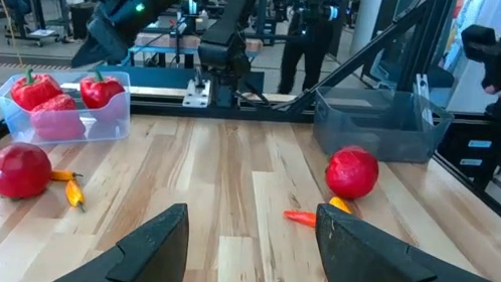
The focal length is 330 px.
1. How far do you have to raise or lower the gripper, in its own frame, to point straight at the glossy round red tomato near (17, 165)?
Down by 0.072m
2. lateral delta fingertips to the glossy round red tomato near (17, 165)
Left by 0.250m
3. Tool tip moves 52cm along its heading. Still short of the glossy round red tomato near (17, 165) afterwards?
No
